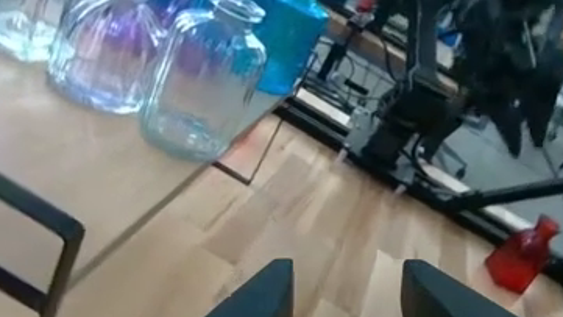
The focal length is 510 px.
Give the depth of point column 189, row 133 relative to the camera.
30.7 centimeters.

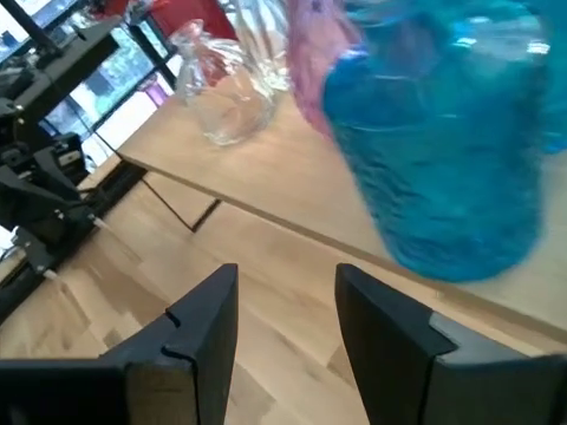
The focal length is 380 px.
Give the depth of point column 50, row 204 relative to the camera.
38.8 centimeters.

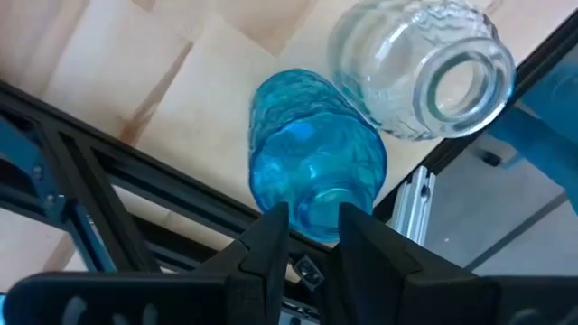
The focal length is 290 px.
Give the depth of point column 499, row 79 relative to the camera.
10.3 centimeters.

